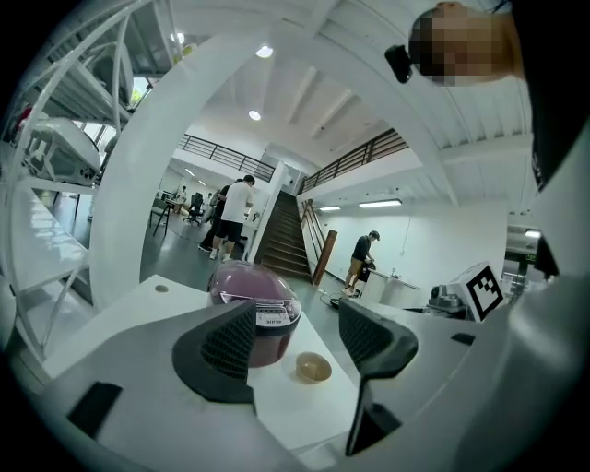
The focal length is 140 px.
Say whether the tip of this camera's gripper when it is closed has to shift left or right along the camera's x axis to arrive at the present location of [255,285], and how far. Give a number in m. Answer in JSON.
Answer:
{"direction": "left", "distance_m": 0.124}

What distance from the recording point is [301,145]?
663.2 centimetres

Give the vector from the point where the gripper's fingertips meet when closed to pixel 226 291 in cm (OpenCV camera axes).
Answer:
(-17.4, 8.1, 17.4)

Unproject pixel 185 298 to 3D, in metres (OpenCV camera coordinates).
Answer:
(-0.470, 0.271, 0.453)

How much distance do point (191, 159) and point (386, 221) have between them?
7.922 meters

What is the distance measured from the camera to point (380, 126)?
419.4 centimetres

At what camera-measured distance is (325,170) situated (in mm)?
4923

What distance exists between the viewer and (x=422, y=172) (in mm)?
1556

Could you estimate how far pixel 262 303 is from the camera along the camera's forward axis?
0.299m

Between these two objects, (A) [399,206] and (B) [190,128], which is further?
(B) [190,128]

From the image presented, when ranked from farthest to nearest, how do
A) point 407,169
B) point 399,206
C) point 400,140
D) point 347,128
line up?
point 347,128 > point 399,206 > point 400,140 > point 407,169

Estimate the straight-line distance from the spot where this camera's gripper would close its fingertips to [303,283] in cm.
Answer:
283.5

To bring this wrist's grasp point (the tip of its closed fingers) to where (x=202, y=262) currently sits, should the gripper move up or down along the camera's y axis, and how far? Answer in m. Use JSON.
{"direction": "down", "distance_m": 0.416}

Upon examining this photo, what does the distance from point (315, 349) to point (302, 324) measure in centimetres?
17.3

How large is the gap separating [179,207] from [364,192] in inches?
281.80

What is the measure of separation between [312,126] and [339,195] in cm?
458.2

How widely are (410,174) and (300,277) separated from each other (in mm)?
2874

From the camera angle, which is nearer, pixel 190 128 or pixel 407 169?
pixel 407 169

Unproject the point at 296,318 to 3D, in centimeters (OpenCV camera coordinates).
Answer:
(-0.6, 21.3, 31.5)

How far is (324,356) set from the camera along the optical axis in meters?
0.423

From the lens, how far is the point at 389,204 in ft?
8.856

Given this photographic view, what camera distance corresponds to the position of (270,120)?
18.812 feet

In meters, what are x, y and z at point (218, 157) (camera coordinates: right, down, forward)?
(-3.717, -3.559, 5.481)

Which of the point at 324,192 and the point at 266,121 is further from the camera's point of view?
the point at 266,121

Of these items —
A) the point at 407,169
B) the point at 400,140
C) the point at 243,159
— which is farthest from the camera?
the point at 243,159

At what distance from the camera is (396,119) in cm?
101.9

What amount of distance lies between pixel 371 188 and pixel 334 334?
2974 millimetres
